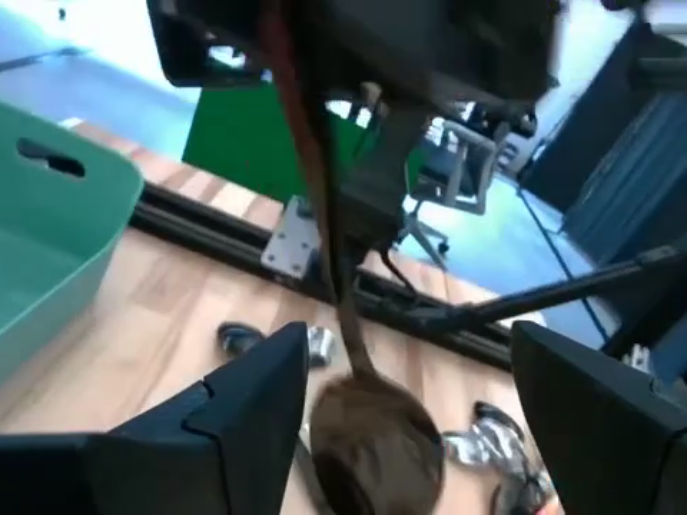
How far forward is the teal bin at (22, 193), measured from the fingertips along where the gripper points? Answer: Approximately 11.7 in
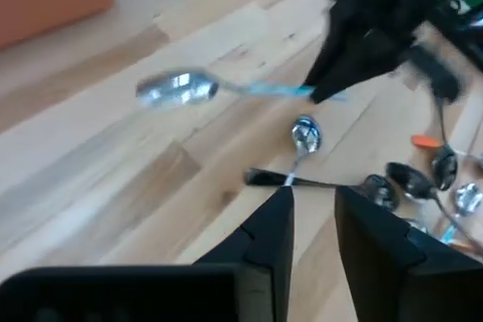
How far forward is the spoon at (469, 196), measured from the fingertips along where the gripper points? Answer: Approximately 12.3 in
